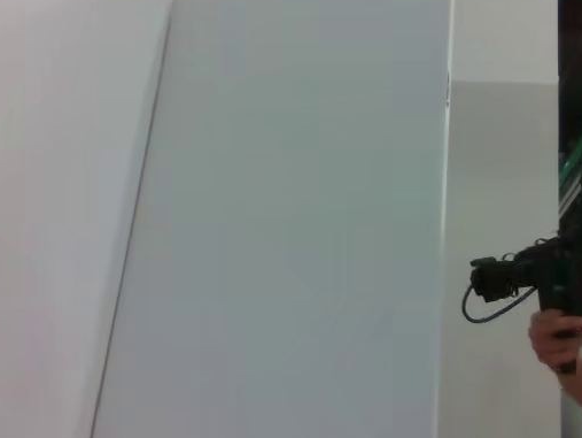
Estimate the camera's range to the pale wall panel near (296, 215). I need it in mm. 842 mm.
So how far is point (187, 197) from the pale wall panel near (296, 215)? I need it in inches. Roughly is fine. 5 in.
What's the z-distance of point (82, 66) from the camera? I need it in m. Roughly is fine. 0.74 m.
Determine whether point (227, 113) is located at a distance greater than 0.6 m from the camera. Yep.
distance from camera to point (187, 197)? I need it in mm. 868 mm.
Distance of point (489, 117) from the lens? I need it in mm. 1911 mm.
